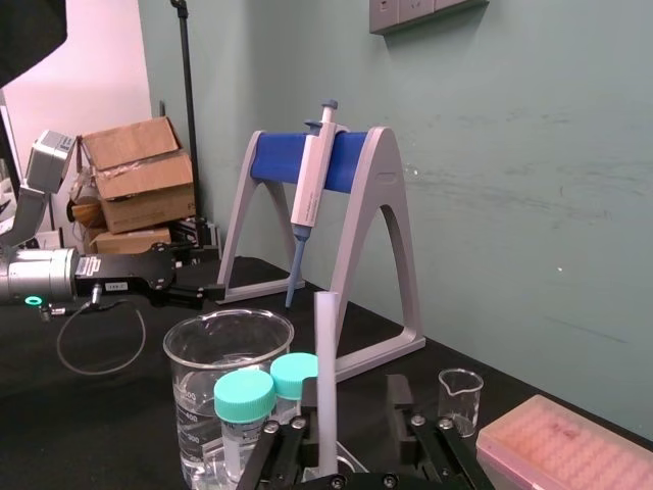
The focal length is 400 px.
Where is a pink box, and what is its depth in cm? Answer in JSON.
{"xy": [541, 446], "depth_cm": 28.3}
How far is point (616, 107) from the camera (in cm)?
55.3
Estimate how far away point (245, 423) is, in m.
0.22
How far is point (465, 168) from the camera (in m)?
0.76
